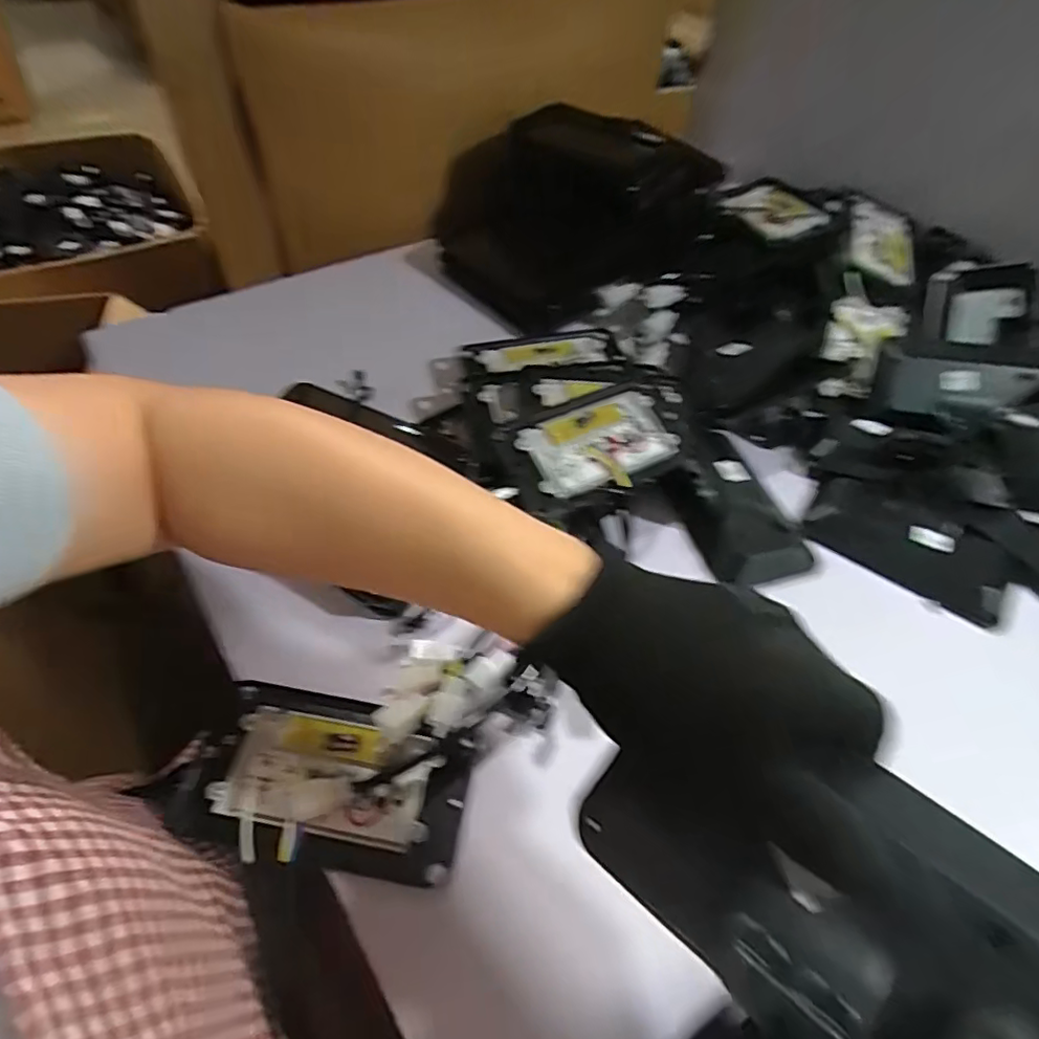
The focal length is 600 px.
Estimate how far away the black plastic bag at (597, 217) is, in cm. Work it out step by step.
Edge pixels: (447, 276), (686, 142)
True size ≈ 30.4 cm
Apparent size = √((686 - 447)² + (276 - 142)²) = 274 px
Distance = focal length × true size / apparent size = 600 × 30.4 / 274 = 66.6 cm
